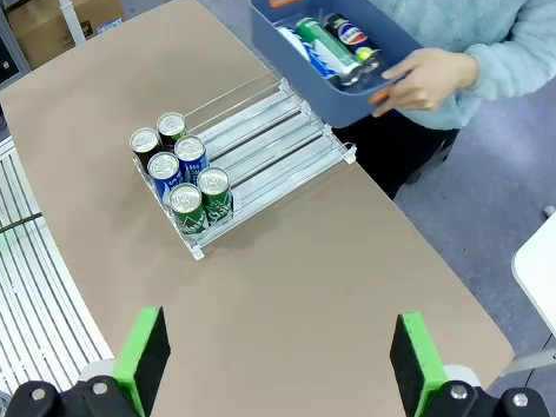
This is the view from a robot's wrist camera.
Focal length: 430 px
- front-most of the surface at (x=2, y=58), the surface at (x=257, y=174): The surface at (x=257, y=174)
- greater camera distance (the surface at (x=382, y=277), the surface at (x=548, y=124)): The surface at (x=548, y=124)
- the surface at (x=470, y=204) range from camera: 1865 millimetres
